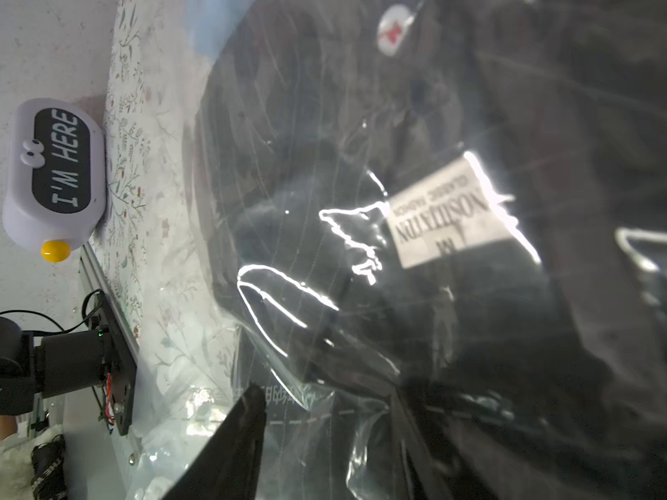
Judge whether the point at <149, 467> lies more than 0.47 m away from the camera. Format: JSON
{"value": false}

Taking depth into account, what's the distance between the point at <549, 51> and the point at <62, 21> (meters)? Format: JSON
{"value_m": 0.68}

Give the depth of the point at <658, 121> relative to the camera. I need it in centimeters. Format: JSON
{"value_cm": 5}

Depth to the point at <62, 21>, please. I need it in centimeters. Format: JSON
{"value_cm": 43}

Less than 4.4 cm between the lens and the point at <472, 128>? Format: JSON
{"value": false}

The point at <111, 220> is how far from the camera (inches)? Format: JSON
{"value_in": 16}

